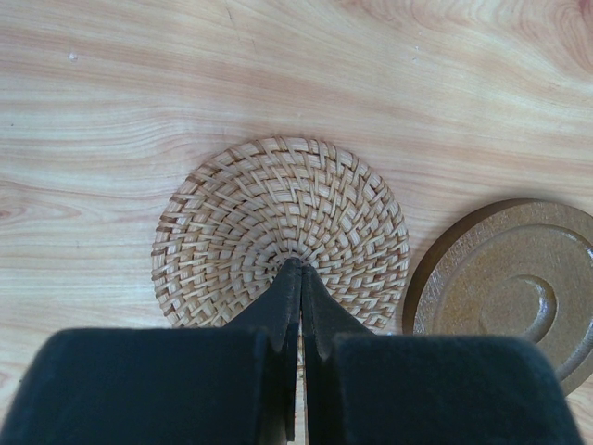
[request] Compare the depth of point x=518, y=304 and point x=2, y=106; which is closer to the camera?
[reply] Point x=2, y=106.
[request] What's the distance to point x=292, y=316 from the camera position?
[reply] ~8.9 centimeters.
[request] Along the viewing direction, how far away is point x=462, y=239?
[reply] ~15.4 centimeters.
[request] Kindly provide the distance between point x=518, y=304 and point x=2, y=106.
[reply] ~22.8 centimeters.
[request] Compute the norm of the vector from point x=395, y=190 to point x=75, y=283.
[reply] ~13.7 centimeters.
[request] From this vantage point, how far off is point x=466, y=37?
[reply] ~14.4 centimeters.
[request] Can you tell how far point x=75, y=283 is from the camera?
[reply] ~14.5 centimeters.
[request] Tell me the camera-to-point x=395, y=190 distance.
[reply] ~15.5 centimeters.
